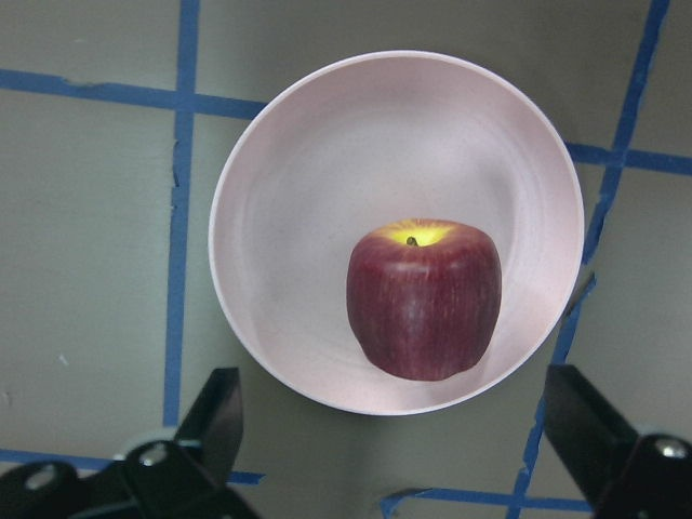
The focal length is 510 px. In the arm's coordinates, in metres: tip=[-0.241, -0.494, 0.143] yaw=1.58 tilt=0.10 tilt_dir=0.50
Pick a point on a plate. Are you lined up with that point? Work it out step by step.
Plate: at (383, 137)
Spot straight below the gripper: (376, 298)
Gap right in the image ≈ 0.009 m
Gap up in the image ≈ 0.067 m
Image right, in the arm's axes = (cos(yaw), sin(yaw)) = (cos(1.58), sin(1.58)) = (-0.009, 1.000)
Image up, in the arm's axes = (-sin(yaw), cos(yaw)) = (-1.000, -0.009)
Move = gap right × image right + gap up × image up = 0.009 × (-0.009, 1.000) + 0.067 × (-1.000, -0.009) = (-0.067, 0.008) m
New position = tip + move = (-0.241, -0.494) + (-0.067, 0.008) = (-0.308, -0.486) m
Distance to move = √((-0.067)² + 0.008²) = 0.067 m
Lined up (within 0.02 m)? 0.067 ≥ 0.02, so no
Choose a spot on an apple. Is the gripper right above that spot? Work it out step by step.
Apple: at (424, 280)
Spot straight below the gripper: (376, 298)
Gap right in the image ≈ 0.020 m
Gap up in the image ≈ 0.010 m
Image right, in the arm's axes = (cos(yaw), sin(yaw)) = (cos(1.58), sin(1.58)) = (-0.009, 1.000)
Image up, in the arm's axes = (-sin(yaw), cos(yaw)) = (-1.000, -0.009)
Move = gap right × image right + gap up × image up = 0.020 × (-0.009, 1.000) + 0.010 × (-1.000, -0.009) = (-0.010, 0.020) m
New position = tip + move = (-0.241, -0.494) + (-0.010, 0.020) = (-0.251, -0.474) m
Distance to move = √((-0.010)² + 0.020²) = 0.022 m
Lined up (within 0.02 m)? 0.022 ≥ 0.02, so no
